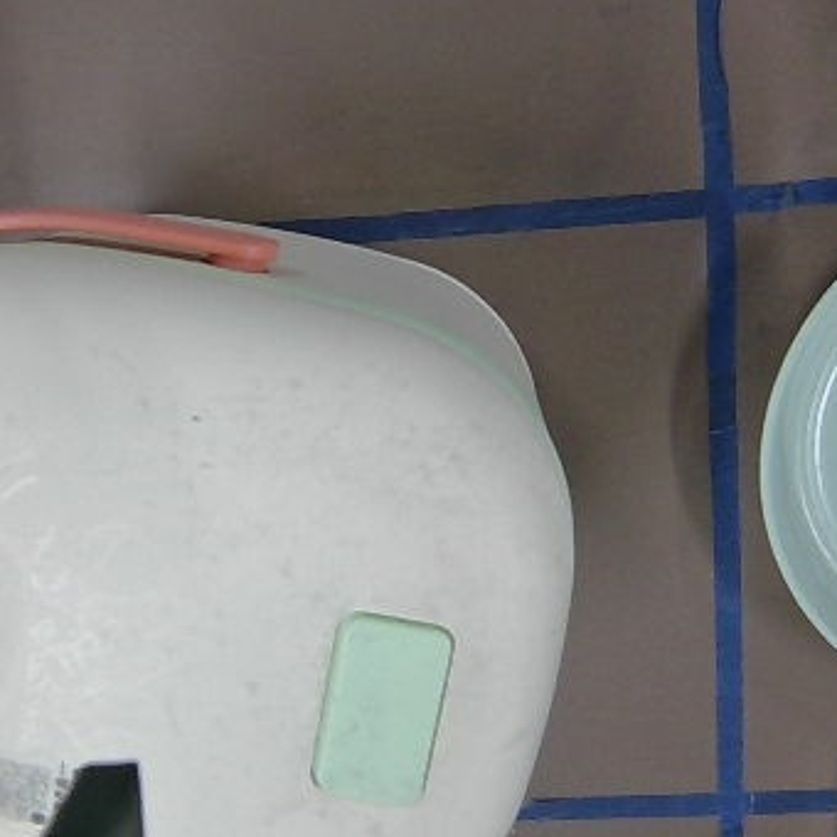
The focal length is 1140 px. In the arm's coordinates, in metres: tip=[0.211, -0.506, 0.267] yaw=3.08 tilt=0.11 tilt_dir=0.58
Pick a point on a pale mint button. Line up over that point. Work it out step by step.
Pale mint button: at (390, 660)
Where the gripper would land: (491, 574)
Gap right in the image ~ -0.022 m
Gap up in the image ~ -0.019 m
Image right, in the arm's axes = (cos(yaw), sin(yaw)) = (cos(3.08), sin(3.08)) = (-0.998, 0.062)
Image up, in the arm's axes = (-sin(yaw), cos(yaw)) = (-0.062, -0.998)
Move = gap right * image right + gap up * image up = -0.022 * (-0.998, 0.062) + (-0.019) * (-0.062, -0.998) = (0.023, 0.018) m
New position = tip + move = (0.211, -0.506) + (0.023, 0.018) = (0.234, -0.488) m
Length of the move = sqrt(0.023**2 + 0.018**2) = 0.029 m
Lined up to begin with (within 0.02 m)? 0.029 >= 0.02, so no
